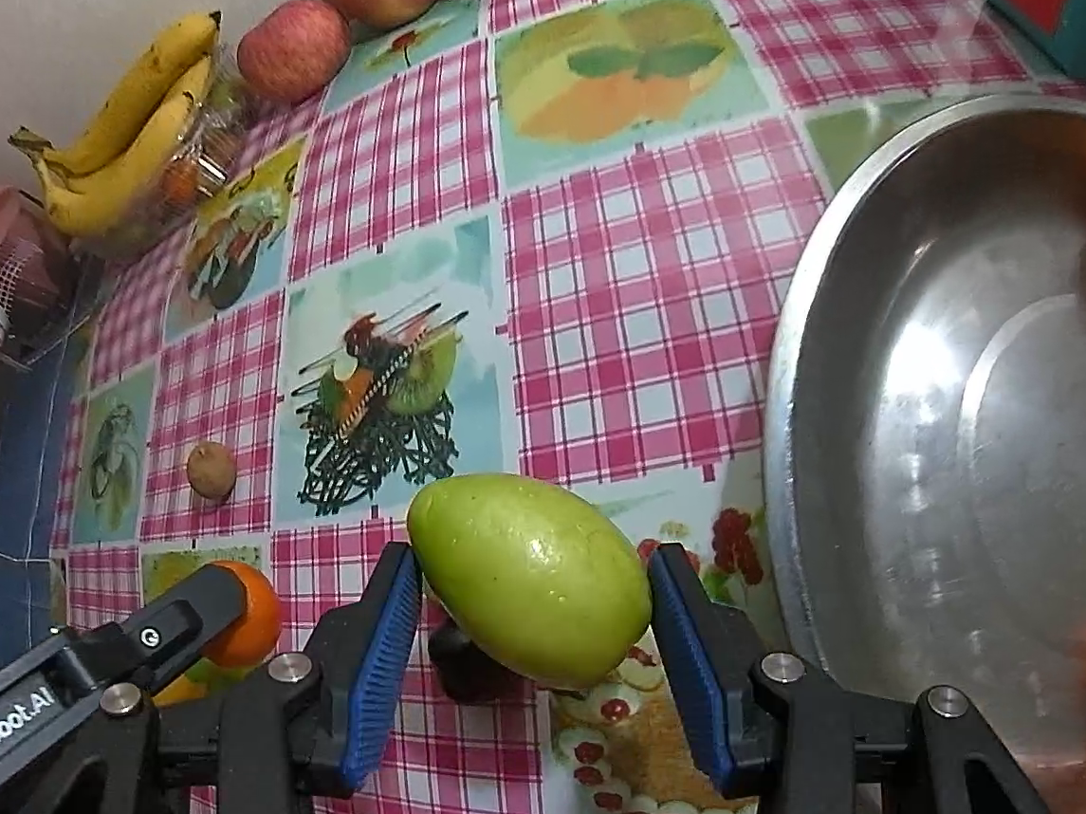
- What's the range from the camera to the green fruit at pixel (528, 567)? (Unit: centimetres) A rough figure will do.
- 10 centimetres
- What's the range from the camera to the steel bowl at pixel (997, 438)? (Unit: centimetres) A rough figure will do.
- 13 centimetres
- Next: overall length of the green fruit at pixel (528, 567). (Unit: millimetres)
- 51 millimetres
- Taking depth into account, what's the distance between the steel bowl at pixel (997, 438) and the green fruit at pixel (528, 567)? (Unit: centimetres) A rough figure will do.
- 14 centimetres
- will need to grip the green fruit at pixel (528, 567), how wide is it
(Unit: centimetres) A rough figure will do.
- 4 centimetres
